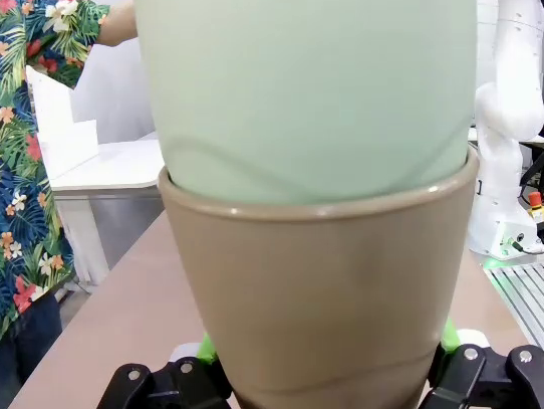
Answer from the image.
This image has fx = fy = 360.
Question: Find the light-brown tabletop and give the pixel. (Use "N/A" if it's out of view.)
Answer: [120, 331]

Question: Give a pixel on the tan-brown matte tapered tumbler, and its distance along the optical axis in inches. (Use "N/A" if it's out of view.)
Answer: [316, 289], 2.6 inches

